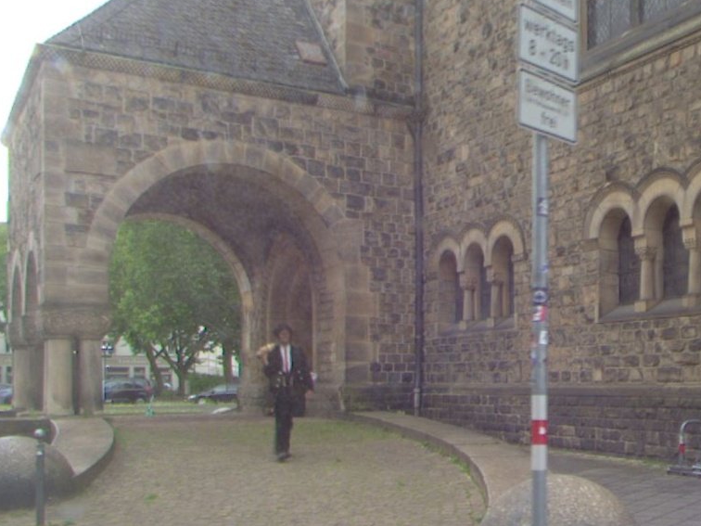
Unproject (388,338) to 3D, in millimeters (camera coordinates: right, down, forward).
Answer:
(782, 1492, 19083)

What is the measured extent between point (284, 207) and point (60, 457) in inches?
405

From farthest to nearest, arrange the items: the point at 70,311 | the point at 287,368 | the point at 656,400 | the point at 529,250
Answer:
1. the point at 70,311
2. the point at 529,250
3. the point at 287,368
4. the point at 656,400

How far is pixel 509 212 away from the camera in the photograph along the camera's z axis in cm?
1650

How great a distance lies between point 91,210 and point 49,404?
3326 mm

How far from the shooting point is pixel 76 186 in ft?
56.3

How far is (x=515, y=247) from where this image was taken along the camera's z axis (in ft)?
53.3

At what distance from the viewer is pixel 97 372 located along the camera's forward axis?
16985 mm

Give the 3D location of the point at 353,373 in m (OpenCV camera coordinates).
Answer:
(0.07, 2.14, 18.69)

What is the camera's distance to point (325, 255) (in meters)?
19.7

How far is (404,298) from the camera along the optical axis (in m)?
19.4

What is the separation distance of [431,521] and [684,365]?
5226mm

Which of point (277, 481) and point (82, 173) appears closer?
point (277, 481)

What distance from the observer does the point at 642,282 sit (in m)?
14.2

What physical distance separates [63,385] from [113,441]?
3.26 metres

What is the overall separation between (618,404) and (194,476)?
6049mm

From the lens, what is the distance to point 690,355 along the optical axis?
11.9m

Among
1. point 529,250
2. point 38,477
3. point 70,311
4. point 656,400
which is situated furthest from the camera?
point 70,311

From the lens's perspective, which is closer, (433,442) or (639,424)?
(639,424)

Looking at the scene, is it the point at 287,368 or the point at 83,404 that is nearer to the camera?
the point at 287,368

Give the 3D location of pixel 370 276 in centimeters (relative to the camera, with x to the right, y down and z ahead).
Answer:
(44, 28, 1910)

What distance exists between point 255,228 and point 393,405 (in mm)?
6136

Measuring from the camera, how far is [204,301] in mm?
77165
